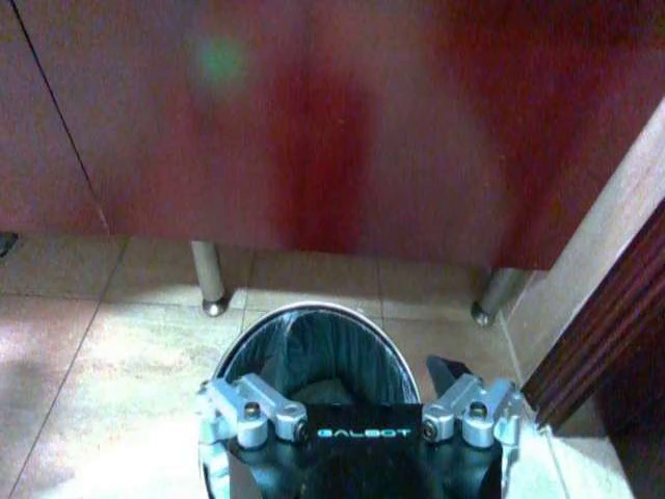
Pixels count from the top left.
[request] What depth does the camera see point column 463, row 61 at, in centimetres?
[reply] 39.4 centimetres
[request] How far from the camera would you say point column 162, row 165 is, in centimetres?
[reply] 46.6 centimetres
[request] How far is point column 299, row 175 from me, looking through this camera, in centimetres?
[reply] 47.9 centimetres
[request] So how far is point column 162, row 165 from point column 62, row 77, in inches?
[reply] 5.0 inches
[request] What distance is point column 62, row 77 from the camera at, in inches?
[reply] 15.5 inches
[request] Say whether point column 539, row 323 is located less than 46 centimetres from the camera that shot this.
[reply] Nope
